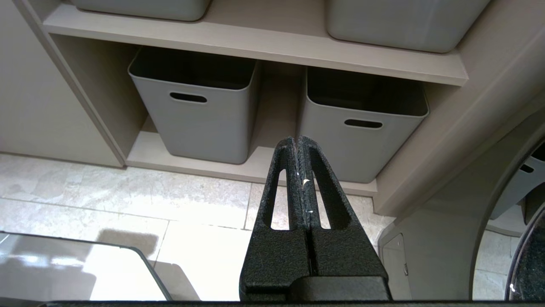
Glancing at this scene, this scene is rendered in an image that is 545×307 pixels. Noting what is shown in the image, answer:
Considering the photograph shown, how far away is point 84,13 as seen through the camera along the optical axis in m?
0.474

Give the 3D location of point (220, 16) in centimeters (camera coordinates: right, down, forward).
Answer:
(-9.9, -25.4, 50.6)

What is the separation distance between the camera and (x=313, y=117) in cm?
58.2

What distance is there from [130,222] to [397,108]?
0.742m

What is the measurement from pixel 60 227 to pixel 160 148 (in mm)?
319

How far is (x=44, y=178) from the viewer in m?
0.768

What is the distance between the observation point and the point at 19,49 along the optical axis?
47.8 centimetres

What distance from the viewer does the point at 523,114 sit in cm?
39.7

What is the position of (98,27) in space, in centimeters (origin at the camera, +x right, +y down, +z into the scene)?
(-29.6, -21.3, 45.9)

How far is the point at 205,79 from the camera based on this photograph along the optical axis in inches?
33.12

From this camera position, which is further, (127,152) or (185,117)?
(127,152)

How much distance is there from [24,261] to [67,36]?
389 millimetres

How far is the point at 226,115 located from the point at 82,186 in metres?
0.486

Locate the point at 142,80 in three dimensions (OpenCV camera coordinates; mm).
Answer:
(-267, -150, 558)

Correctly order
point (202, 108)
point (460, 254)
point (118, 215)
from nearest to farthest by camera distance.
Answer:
point (460, 254) → point (202, 108) → point (118, 215)

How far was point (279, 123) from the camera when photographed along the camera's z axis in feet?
2.990

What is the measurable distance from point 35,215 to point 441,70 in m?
0.985

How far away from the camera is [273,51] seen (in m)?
0.459

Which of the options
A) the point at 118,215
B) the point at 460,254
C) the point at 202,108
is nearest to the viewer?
the point at 460,254

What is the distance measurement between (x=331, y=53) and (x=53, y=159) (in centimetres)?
84.0

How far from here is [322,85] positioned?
0.830 meters

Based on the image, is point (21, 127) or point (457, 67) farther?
point (21, 127)

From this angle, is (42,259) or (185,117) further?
(185,117)
